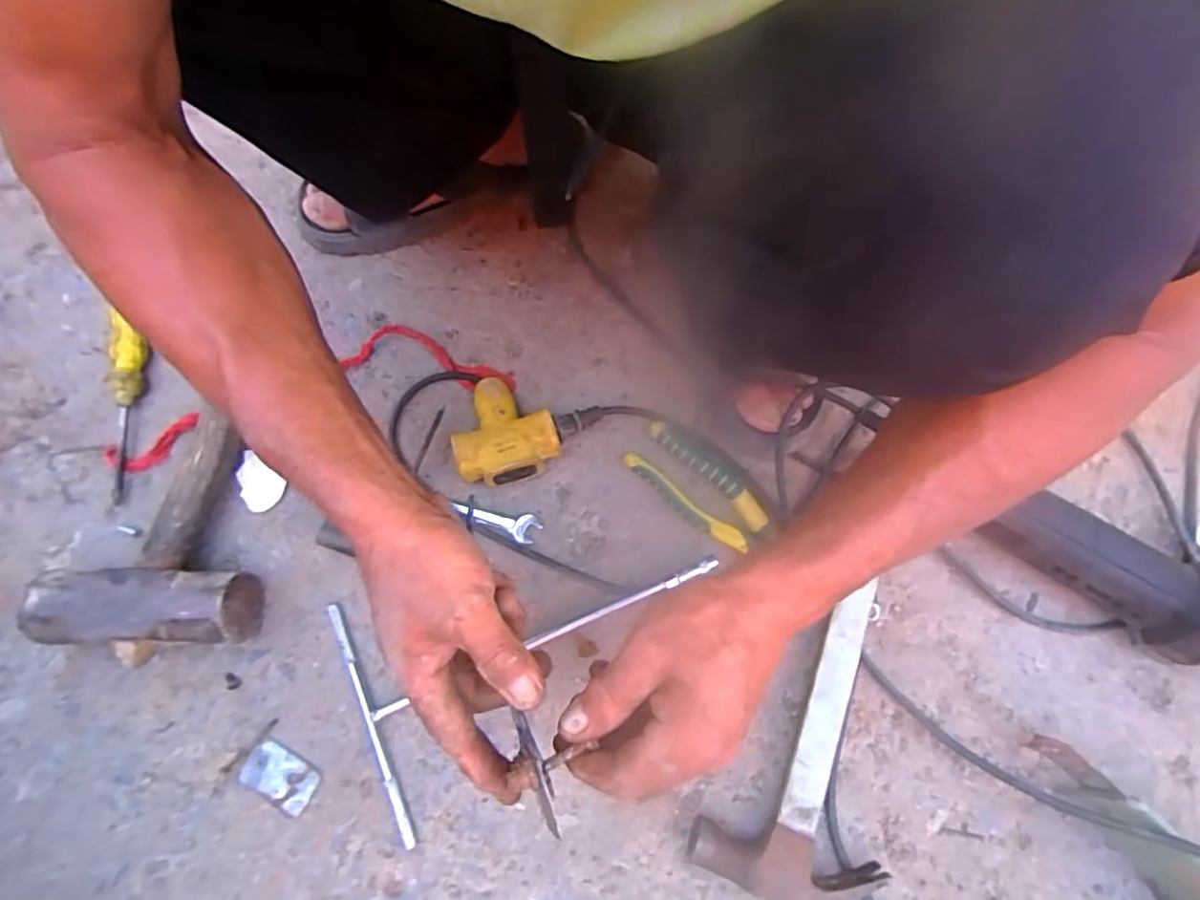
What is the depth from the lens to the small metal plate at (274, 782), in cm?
43.3
